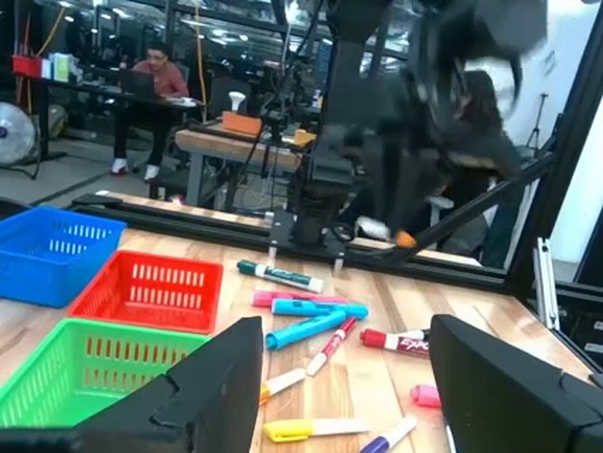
Give the lateral move that would center the gripper on the blue marker at <307, 327>.
Probably 1.2 cm left.
Are my fingertips within 21 cm of the red basket at <150, 290>? Reply YES or NO.
NO
Compute the distance along the gripper's forward axis from the finger tips to the blue marker at <307, 327>.
Close to 34.5 cm.
